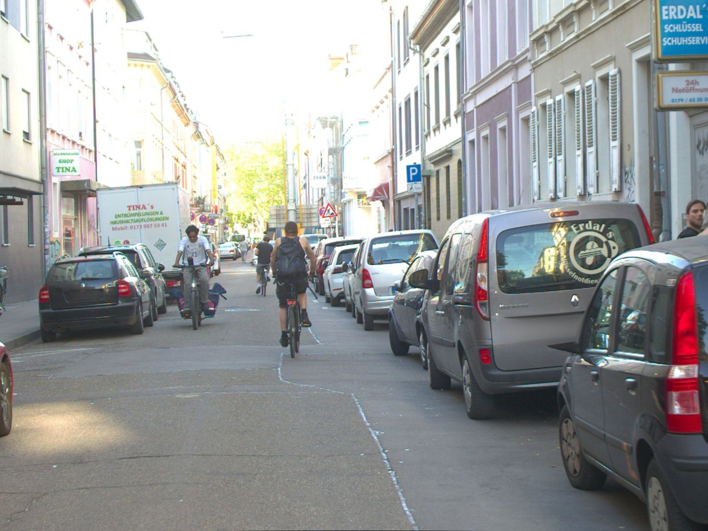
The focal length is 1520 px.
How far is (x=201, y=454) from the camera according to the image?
1092 centimetres

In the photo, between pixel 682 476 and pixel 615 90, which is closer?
pixel 682 476

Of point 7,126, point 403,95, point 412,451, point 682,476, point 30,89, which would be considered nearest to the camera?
point 682,476

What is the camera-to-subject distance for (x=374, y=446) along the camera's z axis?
11293 mm

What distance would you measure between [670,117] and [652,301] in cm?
1329

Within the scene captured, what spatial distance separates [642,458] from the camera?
7.64 meters

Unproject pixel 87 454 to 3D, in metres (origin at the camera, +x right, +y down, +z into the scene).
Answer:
(-1.96, 1.38, 11.16)

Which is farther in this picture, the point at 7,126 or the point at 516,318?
the point at 7,126

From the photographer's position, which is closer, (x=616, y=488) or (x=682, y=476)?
(x=682, y=476)

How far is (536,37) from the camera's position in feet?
105

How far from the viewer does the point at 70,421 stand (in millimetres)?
13315

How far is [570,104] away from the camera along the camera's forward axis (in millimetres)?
27858

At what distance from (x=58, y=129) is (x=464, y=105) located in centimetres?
1189

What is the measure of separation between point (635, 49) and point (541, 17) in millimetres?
9504

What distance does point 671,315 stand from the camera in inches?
277

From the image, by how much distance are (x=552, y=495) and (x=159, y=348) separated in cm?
1316

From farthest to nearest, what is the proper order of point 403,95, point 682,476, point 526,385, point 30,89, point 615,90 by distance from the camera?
point 403,95, point 30,89, point 615,90, point 526,385, point 682,476

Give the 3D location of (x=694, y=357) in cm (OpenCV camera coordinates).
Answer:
(153, 41, 684)

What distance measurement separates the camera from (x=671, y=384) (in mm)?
6872

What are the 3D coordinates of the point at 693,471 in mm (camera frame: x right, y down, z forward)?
(1514, 911, 6781)

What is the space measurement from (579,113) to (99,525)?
19874 millimetres

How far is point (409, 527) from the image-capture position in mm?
8113

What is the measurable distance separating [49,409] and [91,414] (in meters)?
0.83
